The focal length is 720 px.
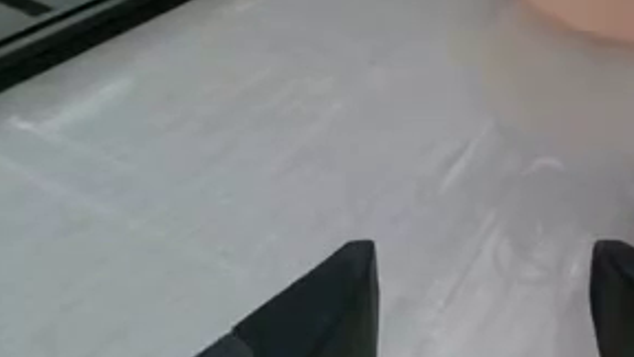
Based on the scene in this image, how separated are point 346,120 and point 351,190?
53 mm

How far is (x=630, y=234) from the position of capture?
11.59 inches

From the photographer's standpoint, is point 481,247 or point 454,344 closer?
point 454,344

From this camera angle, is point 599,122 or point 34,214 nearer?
point 34,214

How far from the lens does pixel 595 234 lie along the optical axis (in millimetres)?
294

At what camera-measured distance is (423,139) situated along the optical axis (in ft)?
1.13

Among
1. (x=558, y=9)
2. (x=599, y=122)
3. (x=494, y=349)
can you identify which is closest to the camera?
(x=494, y=349)

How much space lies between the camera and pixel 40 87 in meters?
0.37

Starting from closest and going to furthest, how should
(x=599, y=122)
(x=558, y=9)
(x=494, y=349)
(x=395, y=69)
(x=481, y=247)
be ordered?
1. (x=494, y=349)
2. (x=481, y=247)
3. (x=599, y=122)
4. (x=395, y=69)
5. (x=558, y=9)

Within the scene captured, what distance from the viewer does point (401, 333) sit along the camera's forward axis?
254mm

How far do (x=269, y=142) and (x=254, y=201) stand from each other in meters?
0.04

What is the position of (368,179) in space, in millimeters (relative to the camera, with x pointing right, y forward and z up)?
(24, 320, 0)

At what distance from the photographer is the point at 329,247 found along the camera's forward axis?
286mm

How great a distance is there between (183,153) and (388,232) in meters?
0.10

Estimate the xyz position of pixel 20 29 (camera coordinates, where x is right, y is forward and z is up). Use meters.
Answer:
(-0.149, 0.386, 0.076)

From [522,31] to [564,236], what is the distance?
186 mm

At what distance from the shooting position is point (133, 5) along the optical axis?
420 mm

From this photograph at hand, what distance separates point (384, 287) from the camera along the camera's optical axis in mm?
270

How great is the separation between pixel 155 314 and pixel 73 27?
196 mm

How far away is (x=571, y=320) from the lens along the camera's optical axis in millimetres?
258

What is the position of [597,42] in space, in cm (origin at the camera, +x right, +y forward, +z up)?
(17.8, 43.0, 8.6)

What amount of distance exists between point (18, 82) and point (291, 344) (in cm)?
33.5

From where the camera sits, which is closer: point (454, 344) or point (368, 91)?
point (454, 344)
